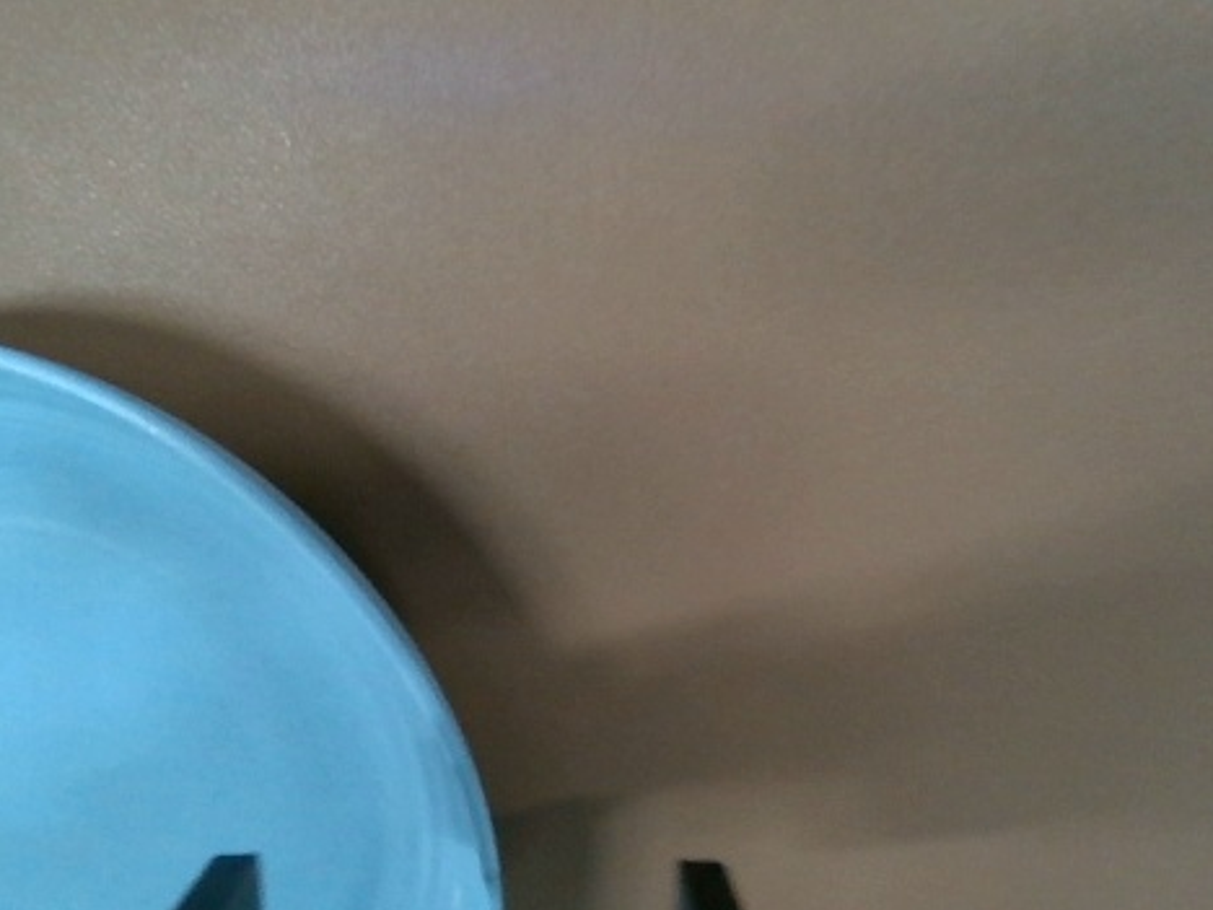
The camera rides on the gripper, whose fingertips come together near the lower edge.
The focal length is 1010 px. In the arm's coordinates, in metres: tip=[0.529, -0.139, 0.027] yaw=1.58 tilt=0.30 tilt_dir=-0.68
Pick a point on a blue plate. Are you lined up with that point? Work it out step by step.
Blue plate: pixel (34, 659)
Where the gripper would land: (483, 881)
Offset right in the image ≈ -0.092 m
Offset up in the image ≈ 0.027 m
Image right, in the arm's axes = (cos(yaw), sin(yaw)) = (cos(1.58), sin(1.58)) = (-0.009, 1.000)
Image up, in the arm's axes = (-sin(yaw), cos(yaw)) = (-1.000, -0.009)
Move = offset right · image right + offset up · image up = -0.092 · (-0.009, 1.000) + 0.027 · (-1.000, -0.009) = (-0.026, -0.092) m
Target = tip + move = (0.529, -0.139) + (-0.026, -0.092) = (0.503, -0.231) m
Length of the move = √((-0.026)² + (-0.092)²) = 0.096 m
Lined up (within 0.02 m)? 0.096 ≥ 0.02, so no
